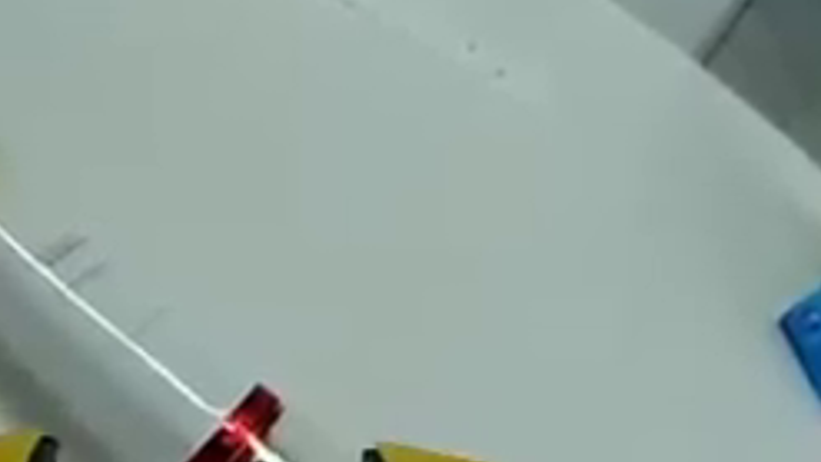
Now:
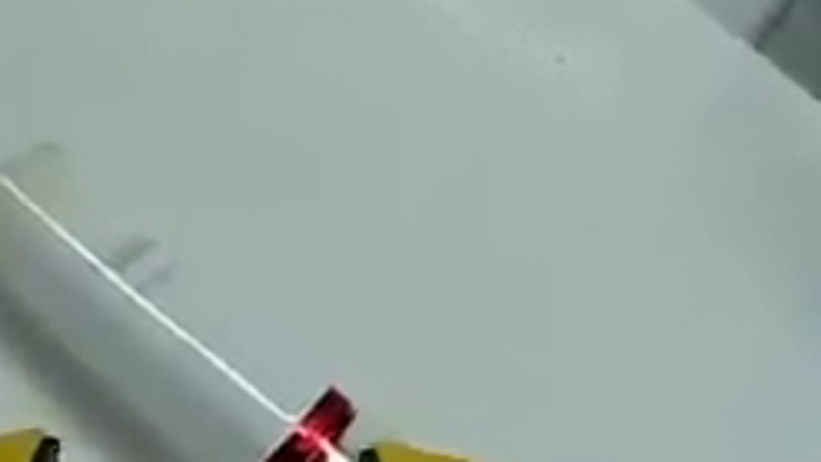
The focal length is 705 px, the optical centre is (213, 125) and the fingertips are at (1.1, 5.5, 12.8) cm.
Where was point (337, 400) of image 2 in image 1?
[264, 396]
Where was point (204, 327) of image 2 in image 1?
[133, 322]
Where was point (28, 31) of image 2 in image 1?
out of view
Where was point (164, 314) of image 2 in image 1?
[96, 310]
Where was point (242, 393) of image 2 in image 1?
[171, 388]
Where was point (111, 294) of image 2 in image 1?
[45, 290]
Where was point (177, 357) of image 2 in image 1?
[109, 353]
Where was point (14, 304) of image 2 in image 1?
out of view
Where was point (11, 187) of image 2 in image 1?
out of view
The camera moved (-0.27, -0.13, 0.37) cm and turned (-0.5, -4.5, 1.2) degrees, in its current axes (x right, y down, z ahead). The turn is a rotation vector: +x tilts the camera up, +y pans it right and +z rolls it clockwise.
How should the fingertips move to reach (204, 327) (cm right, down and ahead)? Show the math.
Same point in image 1: (133, 322)
Lens distortion: too large to triangulate
Depth by eye ≈ 18.8 cm
Right of the camera = (x - centre x) × depth / focal length = (204 - 213) × 18.8 / 705 = -0.2 cm
Down from the camera = (y - centre y) × depth / focal length = (327 - 125) × 18.8 / 705 = 5.4 cm
Offset = (right, down, depth) - fingertips = (-0.2, 5.4, 18.8) - (1.1, 5.5, 12.8) = (-1.3, -0.1, 6.0) cm
Between the fingers? no
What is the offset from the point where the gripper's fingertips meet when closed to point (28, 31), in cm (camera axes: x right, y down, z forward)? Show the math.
Same point in image 1: out of view, so can't triangulate
Depth by eye ≈ 33.1 cm
Right of the camera ≈ -9.0 cm
Down from the camera ≈ -4.6 cm
Offset = (right, down, depth) - fingertips = (-9.0, -4.6, 33.1) - (1.1, 5.5, 12.8) = (-10.1, -10.1, 20.3) cm
Between the fingers? no
